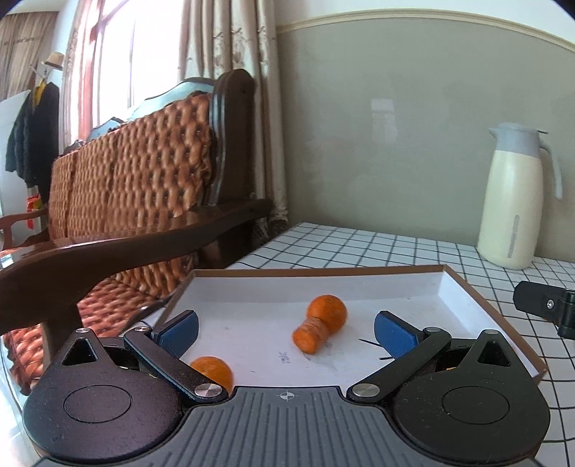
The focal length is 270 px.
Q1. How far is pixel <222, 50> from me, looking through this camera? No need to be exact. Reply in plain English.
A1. Depth: 56cm.

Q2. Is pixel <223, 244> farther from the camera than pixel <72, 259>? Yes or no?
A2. Yes

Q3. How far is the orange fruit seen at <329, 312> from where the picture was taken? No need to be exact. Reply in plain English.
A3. The camera is 26cm from the orange fruit seen at <329, 312>.

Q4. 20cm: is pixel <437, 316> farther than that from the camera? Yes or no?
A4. Yes

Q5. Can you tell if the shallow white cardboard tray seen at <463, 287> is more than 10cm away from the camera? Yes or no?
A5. Yes

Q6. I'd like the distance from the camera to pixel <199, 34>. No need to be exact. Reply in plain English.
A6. Somewhere near 57cm.

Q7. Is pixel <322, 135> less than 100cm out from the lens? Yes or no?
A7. Yes

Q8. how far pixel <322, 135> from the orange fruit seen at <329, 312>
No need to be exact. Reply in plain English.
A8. Just about 49cm.

